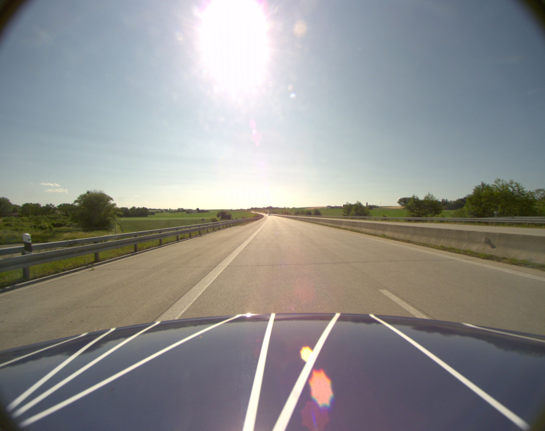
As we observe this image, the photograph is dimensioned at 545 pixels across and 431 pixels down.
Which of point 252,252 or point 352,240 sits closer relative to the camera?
point 252,252

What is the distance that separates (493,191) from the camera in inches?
838

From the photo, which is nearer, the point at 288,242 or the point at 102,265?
the point at 102,265

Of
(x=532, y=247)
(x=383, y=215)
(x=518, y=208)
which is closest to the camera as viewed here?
(x=532, y=247)

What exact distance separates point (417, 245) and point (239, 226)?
23.7 meters

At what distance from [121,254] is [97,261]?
1.49 metres

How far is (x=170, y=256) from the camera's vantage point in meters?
8.45

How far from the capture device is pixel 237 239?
13.4 metres

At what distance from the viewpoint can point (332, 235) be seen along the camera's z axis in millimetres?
14156

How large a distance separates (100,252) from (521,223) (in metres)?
28.6

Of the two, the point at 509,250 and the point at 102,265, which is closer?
the point at 509,250

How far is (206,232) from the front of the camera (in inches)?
738

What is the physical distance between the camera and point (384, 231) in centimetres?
1187

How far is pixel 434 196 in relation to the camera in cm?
3372

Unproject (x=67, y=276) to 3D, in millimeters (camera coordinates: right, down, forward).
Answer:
(-6274, 1783, 5823)

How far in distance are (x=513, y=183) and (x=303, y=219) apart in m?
30.5

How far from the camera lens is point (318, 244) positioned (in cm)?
1039

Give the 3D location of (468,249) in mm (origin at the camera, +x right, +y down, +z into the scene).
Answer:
(6761, 1094, 6639)

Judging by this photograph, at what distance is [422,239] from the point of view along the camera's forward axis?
8.74 m

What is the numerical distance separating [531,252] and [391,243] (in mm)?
4991

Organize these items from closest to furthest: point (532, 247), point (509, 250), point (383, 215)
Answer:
point (532, 247) → point (509, 250) → point (383, 215)

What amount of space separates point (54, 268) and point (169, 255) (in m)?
3.42

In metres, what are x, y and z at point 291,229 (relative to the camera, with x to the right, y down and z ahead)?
(1.96, 1.25, 20.83)
